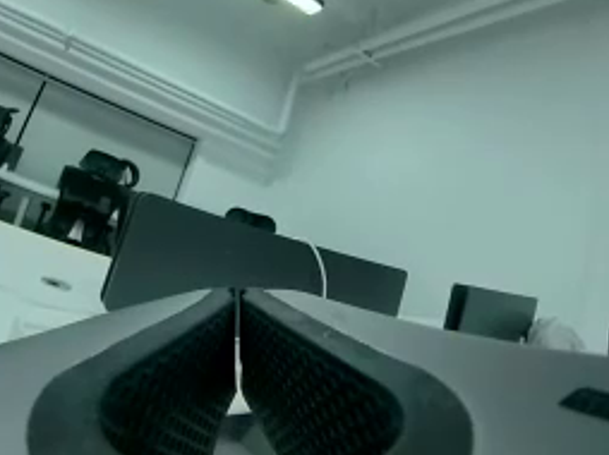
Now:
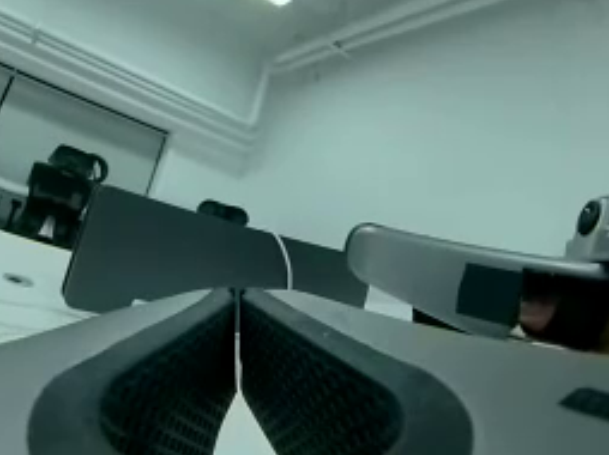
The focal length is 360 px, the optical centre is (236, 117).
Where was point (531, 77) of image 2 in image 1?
[563, 88]
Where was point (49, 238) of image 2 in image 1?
[78, 241]
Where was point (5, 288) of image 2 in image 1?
[44, 291]
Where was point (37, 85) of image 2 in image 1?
[68, 90]
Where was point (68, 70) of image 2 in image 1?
[99, 76]
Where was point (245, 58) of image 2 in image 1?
[275, 66]
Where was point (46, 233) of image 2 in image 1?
[75, 236]
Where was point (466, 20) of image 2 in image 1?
[498, 29]
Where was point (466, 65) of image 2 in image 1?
[498, 75]
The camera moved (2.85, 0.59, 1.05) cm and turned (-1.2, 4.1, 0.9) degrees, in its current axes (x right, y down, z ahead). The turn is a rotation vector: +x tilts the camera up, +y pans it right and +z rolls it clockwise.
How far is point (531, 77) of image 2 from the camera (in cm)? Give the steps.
Match in image 1: (563, 88)
Lens distortion: too large to triangulate
Depth ≈ 209.0 cm
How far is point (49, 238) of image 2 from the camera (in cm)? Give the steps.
Match in image 1: (78, 241)
Lens distortion: too large to triangulate
Depth ≈ 249.2 cm
